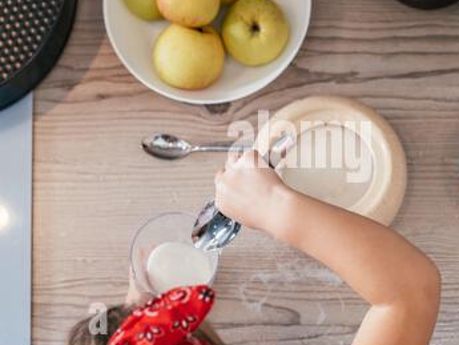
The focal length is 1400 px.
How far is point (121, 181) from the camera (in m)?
1.307
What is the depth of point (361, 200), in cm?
129.5
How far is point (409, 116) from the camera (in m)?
1.316
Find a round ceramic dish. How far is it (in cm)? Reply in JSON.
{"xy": [362, 128], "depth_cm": 130.2}
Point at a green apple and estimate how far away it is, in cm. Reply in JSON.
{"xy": [256, 31], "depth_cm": 128.1}
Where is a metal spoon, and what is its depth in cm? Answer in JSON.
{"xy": [221, 224], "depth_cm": 128.3}
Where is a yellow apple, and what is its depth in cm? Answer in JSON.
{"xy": [189, 56], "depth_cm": 126.5}
